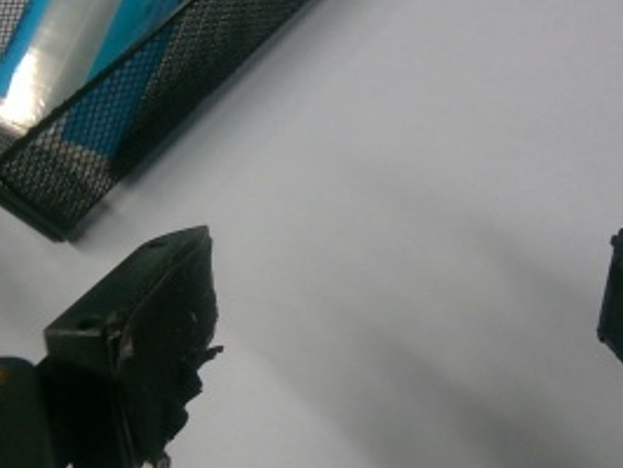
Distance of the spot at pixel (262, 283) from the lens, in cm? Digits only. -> 22.6
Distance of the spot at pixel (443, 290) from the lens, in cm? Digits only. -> 19.9
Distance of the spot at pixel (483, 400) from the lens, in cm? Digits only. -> 17.5
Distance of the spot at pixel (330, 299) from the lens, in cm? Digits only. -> 21.2
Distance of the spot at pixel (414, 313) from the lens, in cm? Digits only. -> 19.8
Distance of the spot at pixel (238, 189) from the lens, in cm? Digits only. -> 25.7
